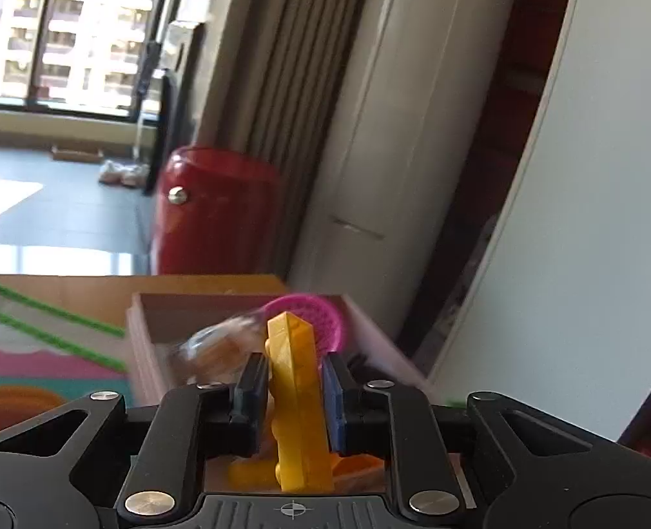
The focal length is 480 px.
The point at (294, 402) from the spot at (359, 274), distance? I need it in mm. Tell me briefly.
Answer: 1033 mm or so.
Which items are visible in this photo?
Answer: A black gripper, a yellow object, an open box containing various items, a red cylindrical object, a curtain and a window are visible.
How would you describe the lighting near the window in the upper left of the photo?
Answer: Very bright, overexposed daylight
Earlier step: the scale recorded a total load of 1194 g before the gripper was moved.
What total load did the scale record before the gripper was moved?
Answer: 1194 g
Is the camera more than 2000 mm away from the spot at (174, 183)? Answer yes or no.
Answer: no
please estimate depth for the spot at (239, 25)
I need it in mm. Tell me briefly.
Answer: The spot at (239, 25) sits about 1009 mm away.
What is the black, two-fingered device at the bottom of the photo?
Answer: A gripper
